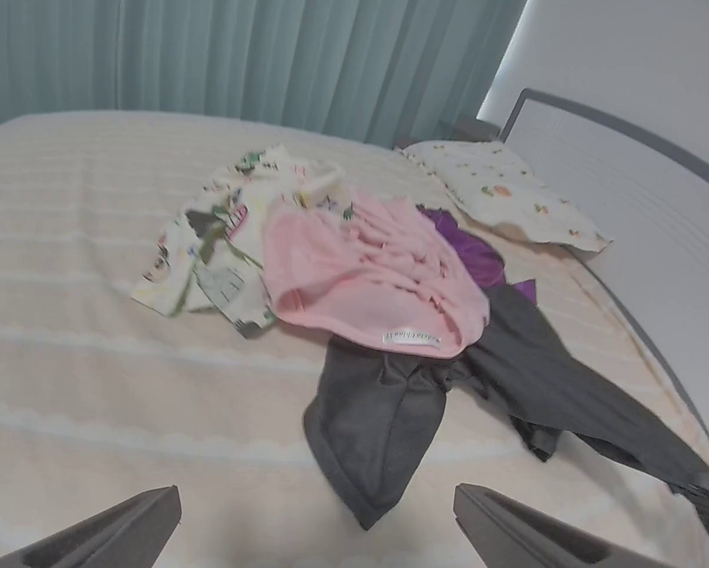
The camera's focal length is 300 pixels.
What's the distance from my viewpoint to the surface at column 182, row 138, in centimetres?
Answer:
67.7
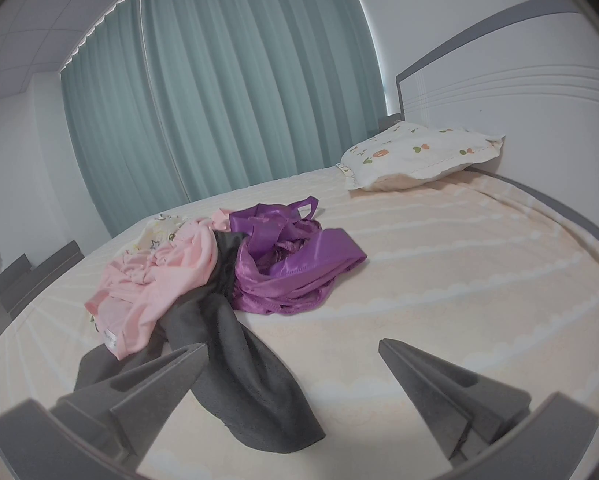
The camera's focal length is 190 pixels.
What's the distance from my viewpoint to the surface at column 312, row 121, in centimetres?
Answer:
123.7
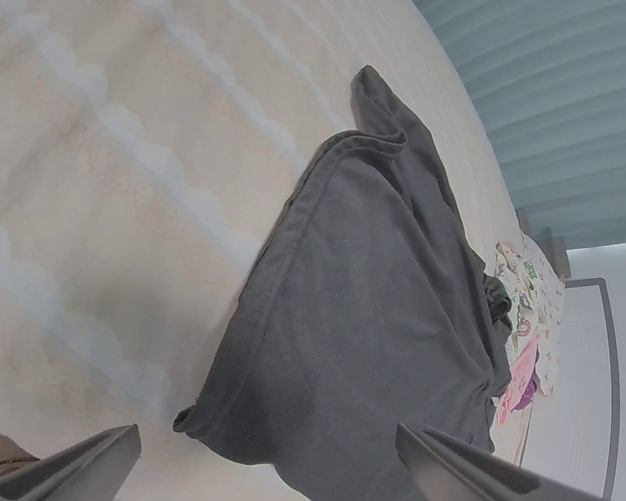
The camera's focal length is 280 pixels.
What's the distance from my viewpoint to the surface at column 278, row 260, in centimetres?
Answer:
14.3
